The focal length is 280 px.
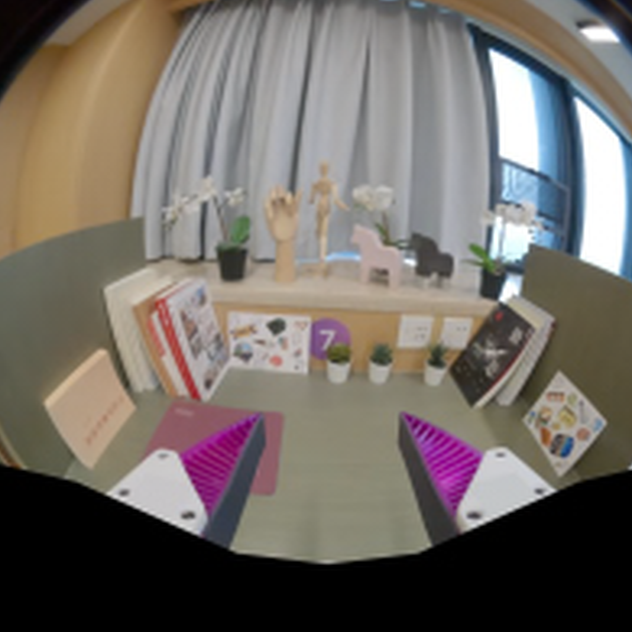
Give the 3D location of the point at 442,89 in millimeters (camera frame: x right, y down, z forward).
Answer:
(477, -872, 735)

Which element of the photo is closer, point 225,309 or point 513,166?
point 225,309

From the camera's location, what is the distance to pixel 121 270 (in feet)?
1.803

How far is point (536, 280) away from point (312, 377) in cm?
64.4

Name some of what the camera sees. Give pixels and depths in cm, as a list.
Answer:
- low shelf [354, 280]: 79.1 cm
- green-grey table [328, 432]: 53.8 cm

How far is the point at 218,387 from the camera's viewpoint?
2.143 ft

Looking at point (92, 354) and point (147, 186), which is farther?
point (147, 186)

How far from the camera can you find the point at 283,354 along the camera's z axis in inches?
28.56

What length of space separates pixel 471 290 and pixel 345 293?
0.408 metres

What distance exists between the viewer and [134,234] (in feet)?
1.899

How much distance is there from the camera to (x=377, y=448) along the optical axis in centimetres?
49.4

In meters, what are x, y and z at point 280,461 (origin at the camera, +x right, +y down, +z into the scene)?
(-0.066, 0.264, 0.463)

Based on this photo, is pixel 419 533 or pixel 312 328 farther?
pixel 312 328

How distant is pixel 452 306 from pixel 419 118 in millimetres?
746

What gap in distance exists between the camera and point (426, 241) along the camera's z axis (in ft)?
2.239

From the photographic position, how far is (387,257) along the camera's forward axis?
705 mm

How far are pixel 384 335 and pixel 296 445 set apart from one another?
0.356 meters

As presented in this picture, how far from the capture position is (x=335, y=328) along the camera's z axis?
0.709 metres
